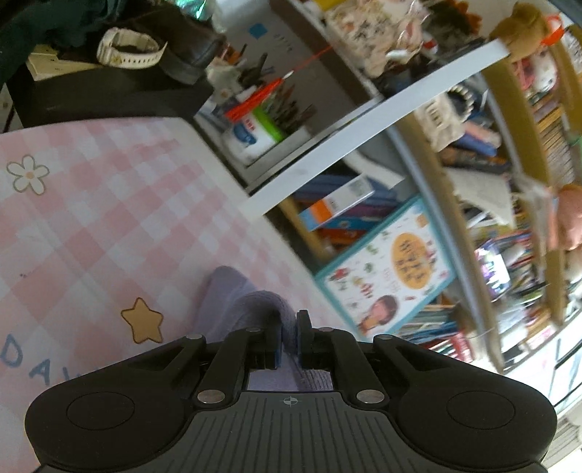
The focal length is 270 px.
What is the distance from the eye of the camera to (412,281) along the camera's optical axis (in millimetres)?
559

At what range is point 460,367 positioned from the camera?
0.063 m

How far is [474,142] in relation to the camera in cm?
45.7

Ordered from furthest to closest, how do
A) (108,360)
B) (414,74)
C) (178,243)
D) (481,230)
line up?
(481,230) → (414,74) → (178,243) → (108,360)

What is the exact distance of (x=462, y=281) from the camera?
0.652 m

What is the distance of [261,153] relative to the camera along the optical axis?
504 mm

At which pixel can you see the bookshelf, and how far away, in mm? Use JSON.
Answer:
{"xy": [418, 120], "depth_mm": 408}

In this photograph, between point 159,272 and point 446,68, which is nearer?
point 159,272

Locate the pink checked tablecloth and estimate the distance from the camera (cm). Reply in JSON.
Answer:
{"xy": [91, 226], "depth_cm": 15.6}

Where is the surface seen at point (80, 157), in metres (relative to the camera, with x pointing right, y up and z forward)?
(-0.180, 0.079, 0.168)

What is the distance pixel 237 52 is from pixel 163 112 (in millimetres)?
339

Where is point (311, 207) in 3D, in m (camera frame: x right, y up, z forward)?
(0.036, 0.081, 0.507)

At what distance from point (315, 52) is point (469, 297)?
0.804 metres

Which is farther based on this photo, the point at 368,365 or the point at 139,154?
the point at 139,154

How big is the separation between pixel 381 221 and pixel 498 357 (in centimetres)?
66.5

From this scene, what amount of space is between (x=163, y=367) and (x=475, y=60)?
0.597 metres

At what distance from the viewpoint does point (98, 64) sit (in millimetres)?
196

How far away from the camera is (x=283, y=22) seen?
1.809ft

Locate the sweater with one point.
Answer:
(251,309)

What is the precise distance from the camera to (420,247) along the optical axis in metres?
0.542
